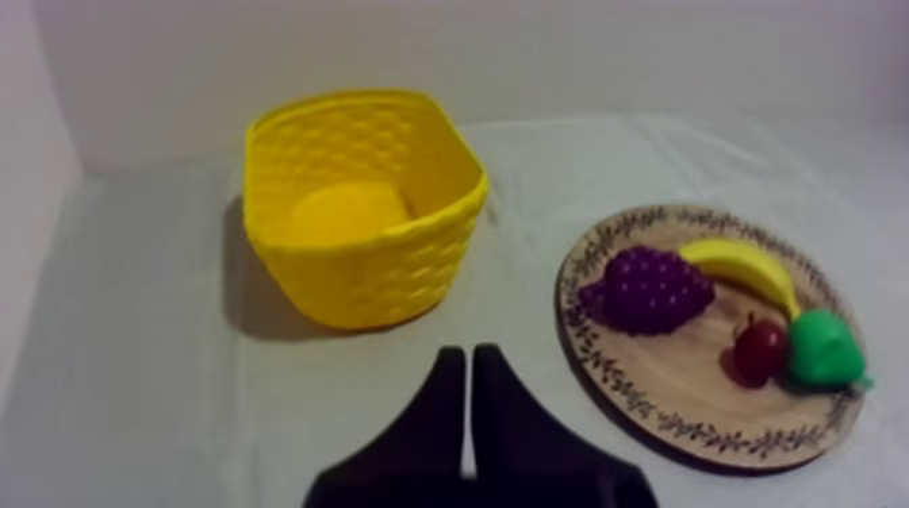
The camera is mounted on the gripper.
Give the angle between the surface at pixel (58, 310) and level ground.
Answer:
0 deg
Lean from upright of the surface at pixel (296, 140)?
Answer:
7 deg
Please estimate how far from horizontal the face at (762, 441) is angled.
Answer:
8 deg
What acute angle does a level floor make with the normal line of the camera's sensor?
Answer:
43 deg
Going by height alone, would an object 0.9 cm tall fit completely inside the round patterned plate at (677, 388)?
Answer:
yes
